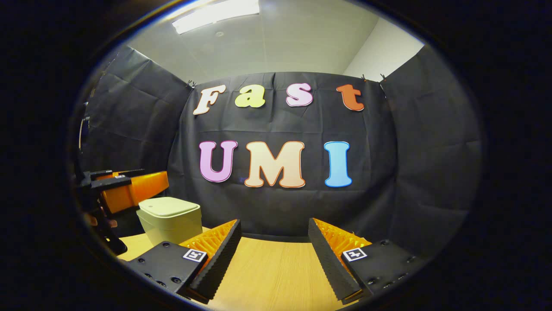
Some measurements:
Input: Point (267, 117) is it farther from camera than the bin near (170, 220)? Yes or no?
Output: yes
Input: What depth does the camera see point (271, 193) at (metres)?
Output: roughly 0.838 m
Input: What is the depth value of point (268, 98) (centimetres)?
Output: roughly 91.1 cm
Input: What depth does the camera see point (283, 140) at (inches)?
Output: roughly 33.7 in
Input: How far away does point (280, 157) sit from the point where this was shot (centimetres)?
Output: roughly 84.7 cm
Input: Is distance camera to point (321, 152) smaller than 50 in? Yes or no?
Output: yes
